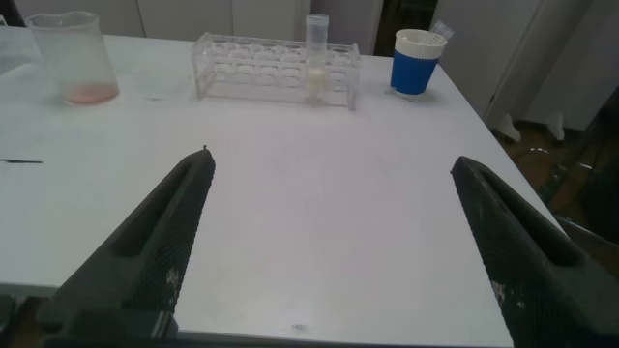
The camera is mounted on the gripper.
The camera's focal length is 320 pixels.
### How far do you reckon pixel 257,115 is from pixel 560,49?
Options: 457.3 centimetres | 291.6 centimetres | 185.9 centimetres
185.9 centimetres

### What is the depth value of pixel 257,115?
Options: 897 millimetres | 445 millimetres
445 millimetres

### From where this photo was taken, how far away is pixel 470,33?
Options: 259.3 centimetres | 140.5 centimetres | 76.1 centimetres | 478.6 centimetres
140.5 centimetres

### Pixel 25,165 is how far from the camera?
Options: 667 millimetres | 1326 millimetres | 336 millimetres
336 millimetres

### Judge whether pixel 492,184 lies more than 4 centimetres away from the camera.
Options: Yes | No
Yes

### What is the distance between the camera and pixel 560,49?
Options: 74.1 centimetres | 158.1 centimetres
158.1 centimetres

